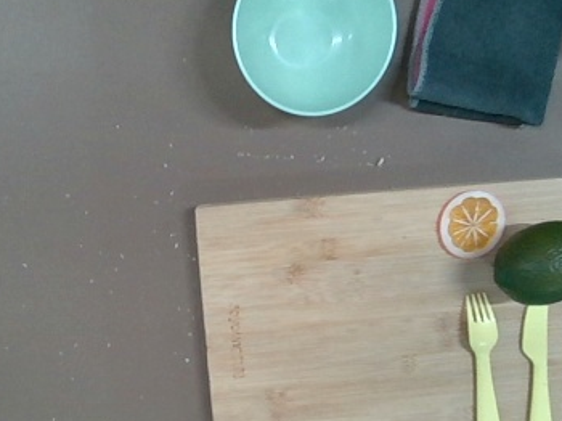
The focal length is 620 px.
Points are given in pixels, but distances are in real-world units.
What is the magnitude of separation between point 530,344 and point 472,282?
0.081 metres

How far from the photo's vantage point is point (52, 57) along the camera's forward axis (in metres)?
0.492

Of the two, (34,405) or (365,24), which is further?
(34,405)

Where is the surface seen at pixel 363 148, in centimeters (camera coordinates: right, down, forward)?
(6.8, -5.1, 53.9)

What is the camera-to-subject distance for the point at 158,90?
1.667 ft

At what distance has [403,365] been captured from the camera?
22.08 inches

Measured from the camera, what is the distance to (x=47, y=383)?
52.9 cm

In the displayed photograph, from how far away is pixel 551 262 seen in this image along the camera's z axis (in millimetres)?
500

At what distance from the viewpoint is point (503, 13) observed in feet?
1.723

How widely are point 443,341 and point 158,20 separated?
1.201 feet

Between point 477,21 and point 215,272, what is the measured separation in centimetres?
28.8

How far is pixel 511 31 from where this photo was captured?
0.528m

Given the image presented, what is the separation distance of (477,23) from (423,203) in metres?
0.146

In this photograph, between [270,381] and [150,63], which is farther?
[270,381]

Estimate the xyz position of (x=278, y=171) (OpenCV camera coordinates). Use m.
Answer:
(-0.003, -0.032, 0.532)

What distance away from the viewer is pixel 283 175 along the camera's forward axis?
1.748 ft

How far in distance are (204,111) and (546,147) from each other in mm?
293

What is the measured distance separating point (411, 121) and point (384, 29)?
90 millimetres

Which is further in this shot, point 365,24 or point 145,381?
point 145,381

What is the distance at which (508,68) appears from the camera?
0.530 metres

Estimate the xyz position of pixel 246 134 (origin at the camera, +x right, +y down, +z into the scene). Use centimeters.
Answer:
(-3.0, -6.2, 52.4)
